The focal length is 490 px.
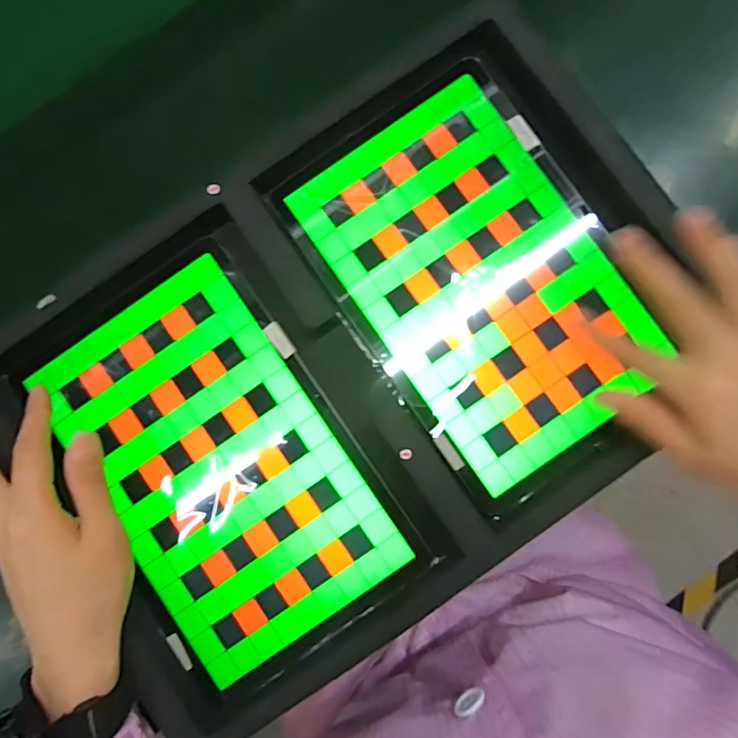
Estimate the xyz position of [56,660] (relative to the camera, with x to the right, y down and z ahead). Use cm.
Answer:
(-16.6, 15.5, 25.7)

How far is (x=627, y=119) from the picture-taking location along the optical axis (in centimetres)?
109.1

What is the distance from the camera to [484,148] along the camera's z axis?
32.1 cm

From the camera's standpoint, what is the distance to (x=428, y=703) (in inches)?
11.14

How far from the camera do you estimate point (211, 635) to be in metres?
0.301

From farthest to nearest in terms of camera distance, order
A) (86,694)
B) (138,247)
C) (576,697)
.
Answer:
(138,247)
(86,694)
(576,697)

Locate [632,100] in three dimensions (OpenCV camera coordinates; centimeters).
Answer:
(55.9, -56.8, 105.3)

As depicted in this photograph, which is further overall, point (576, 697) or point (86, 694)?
point (86, 694)

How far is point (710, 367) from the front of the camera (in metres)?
0.245

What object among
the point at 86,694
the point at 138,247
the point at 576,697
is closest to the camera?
the point at 576,697

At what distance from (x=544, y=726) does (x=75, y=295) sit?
35.3 cm

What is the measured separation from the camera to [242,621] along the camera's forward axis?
0.985 feet

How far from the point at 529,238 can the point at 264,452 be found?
0.216 meters

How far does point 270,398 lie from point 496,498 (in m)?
0.155

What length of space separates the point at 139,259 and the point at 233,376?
0.309 feet

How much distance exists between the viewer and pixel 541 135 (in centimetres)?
32.0

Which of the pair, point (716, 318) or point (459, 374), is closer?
point (716, 318)

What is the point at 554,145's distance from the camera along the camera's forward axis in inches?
12.58

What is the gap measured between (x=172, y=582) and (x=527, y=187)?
1.111 ft

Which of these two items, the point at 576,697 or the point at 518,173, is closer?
the point at 576,697

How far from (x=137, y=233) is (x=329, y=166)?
5.09 inches

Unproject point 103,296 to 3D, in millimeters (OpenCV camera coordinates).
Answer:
(-169, -46, 318)

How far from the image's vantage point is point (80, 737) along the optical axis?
0.828ft
